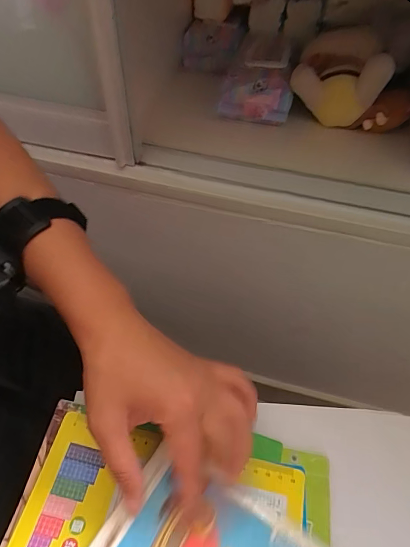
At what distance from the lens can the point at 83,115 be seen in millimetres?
418

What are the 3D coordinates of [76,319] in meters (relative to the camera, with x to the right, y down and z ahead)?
(-0.095, 0.034, 0.270)

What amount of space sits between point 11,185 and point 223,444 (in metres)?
0.255

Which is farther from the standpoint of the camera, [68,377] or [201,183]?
[201,183]

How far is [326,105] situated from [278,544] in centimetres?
50.7

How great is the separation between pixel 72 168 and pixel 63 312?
258 mm

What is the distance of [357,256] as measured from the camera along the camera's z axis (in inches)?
18.29

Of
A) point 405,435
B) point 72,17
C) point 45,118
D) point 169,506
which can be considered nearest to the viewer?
point 169,506

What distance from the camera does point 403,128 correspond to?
50.3cm

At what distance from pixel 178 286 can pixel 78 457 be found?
404mm

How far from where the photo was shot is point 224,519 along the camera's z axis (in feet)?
0.865

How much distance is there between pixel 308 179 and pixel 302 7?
1.225 feet

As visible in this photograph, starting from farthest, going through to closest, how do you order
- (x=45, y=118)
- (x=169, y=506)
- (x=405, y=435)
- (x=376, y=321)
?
(x=376, y=321), (x=45, y=118), (x=405, y=435), (x=169, y=506)

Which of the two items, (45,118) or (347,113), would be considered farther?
(347,113)

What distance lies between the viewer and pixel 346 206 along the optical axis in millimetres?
427

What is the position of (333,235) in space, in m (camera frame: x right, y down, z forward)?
(0.155, -0.046, 0.438)

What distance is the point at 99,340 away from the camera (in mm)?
265

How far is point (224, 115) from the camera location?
54.5cm

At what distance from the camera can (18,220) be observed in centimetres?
27.5

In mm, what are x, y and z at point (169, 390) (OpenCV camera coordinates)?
(-24, 78, 243)

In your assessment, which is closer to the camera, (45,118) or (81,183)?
(45,118)

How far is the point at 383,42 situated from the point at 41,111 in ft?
1.480

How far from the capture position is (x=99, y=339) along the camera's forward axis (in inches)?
10.45
